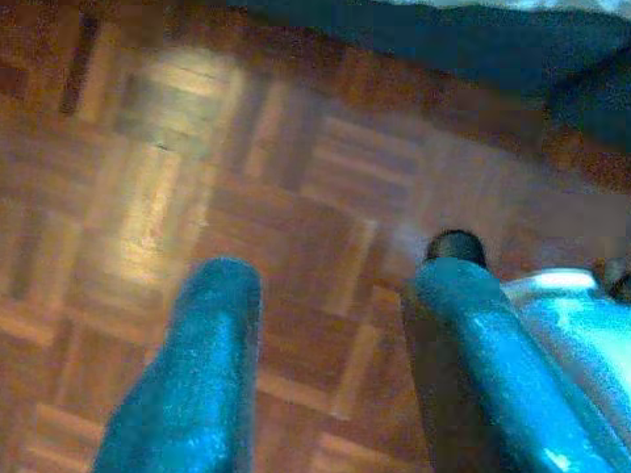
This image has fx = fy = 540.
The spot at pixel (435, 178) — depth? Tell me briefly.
About 64.9 cm from the camera.
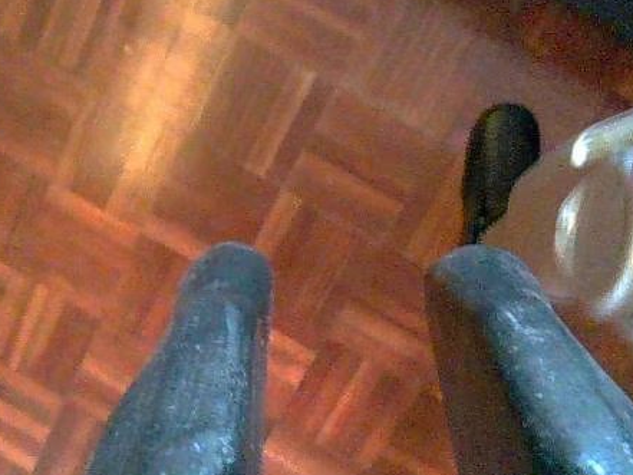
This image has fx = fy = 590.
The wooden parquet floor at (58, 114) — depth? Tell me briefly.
About 69.8 cm from the camera.
